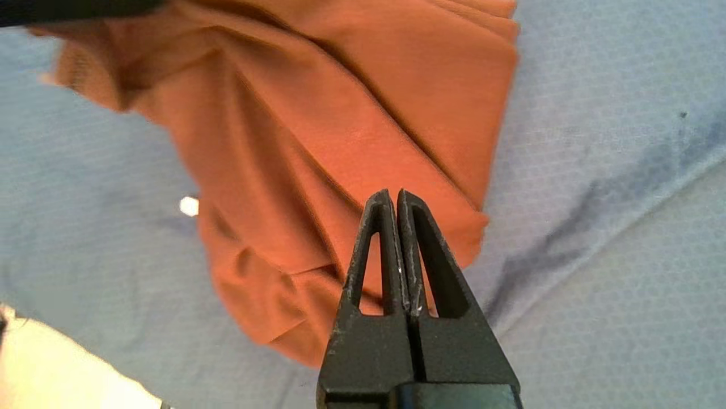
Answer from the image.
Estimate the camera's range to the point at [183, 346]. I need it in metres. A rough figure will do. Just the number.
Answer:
0.28
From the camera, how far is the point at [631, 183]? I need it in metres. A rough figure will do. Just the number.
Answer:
0.21
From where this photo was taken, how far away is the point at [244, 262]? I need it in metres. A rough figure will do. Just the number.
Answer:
0.22
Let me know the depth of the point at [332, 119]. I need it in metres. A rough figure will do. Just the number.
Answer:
0.19
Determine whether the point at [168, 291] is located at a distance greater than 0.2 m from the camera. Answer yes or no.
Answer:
Yes.
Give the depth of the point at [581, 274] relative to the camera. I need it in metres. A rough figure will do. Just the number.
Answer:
0.22
